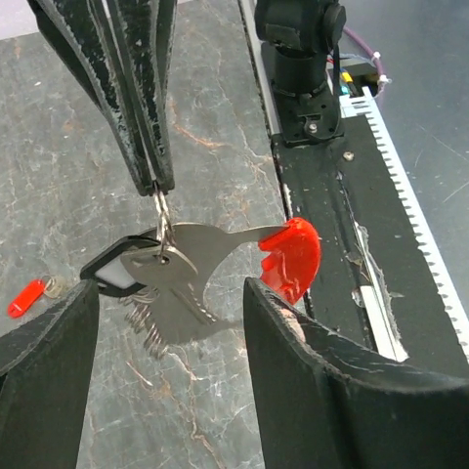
Quick check: is the black-headed key @ (117,275) on the right side of the gripper? Return a boolean.
false

Going by the image alone, is the red-headed key @ (26,298) on the right or the left of the black-headed key @ (117,275)?
left

Which way, closer to the camera or farther from it, must the black-headed key @ (117,275) be carried to arrive at the red-headed key @ (26,298)?
farther

